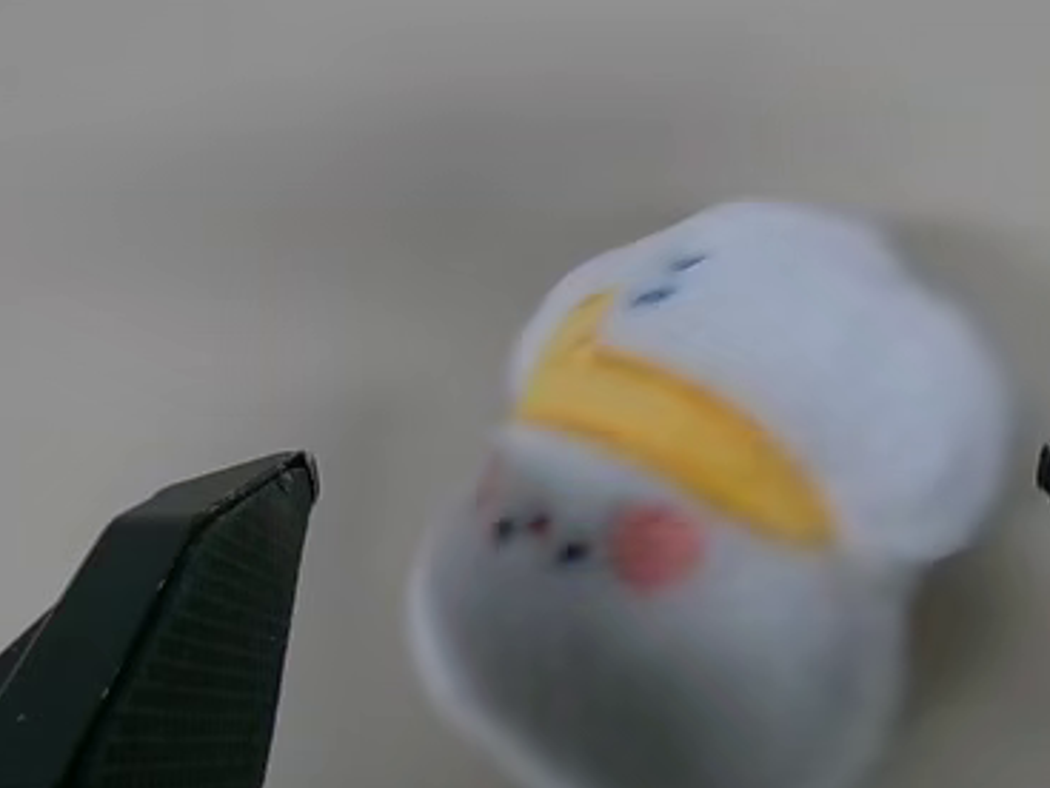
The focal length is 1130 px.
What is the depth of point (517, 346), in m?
0.131
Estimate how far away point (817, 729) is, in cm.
9.9
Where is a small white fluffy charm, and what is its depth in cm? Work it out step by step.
Pixel: (754, 429)
Opposite edges: (502, 424), (905, 606)
Size in the image = √((905 - 502)² + (606 - 424)²) = 442 px
True size ≈ 4.2 cm
Distance from the camera = focal length × true size / size in the image = 1130 × 4.2 / 442 = 10.7 cm
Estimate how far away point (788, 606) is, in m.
0.099
